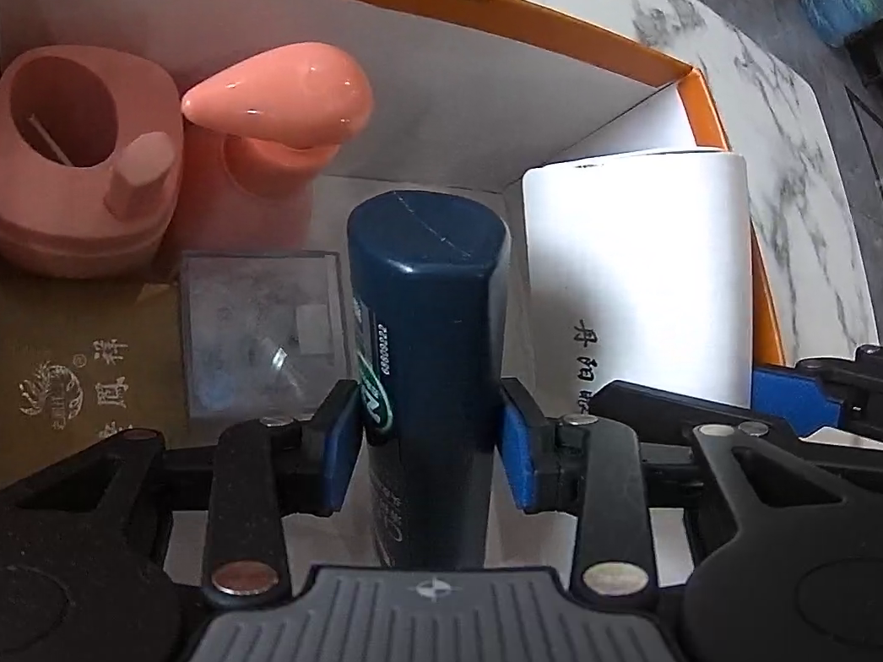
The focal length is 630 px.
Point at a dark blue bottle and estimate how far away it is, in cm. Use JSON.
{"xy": [430, 322], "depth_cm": 10.3}
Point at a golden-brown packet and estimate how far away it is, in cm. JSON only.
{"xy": [67, 382], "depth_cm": 12.7}
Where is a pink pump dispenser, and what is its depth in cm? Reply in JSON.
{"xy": [278, 95], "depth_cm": 11.6}
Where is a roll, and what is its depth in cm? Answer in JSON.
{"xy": [640, 272], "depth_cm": 14.5}
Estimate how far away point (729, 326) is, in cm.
13.6
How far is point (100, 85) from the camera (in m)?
0.12
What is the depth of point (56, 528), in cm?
6.0
